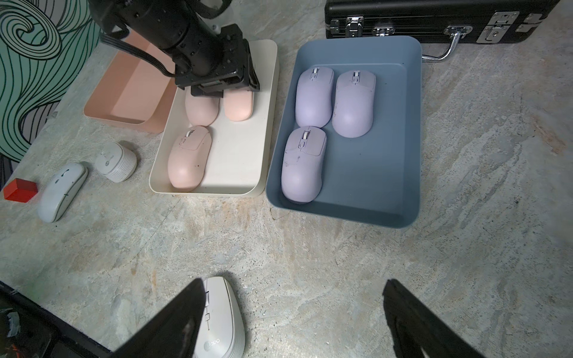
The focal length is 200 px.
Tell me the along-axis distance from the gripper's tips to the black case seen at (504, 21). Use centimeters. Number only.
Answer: 27.5
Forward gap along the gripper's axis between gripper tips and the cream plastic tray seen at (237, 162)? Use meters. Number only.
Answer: 0.255
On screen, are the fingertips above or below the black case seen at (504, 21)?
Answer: below
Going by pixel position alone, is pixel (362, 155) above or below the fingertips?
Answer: above
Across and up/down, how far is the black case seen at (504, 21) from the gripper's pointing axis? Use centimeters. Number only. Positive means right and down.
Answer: [+29.1, -14.4]
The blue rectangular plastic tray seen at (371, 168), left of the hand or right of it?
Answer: right
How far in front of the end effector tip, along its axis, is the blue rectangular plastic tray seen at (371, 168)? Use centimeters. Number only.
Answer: 20.5
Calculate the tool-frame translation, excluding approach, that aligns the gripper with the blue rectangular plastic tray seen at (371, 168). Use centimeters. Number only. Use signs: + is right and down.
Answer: [+11.4, +3.1]
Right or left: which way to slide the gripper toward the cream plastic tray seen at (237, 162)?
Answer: left
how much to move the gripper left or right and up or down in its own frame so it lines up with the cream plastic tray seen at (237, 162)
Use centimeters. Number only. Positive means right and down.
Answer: [-9.2, +4.4]
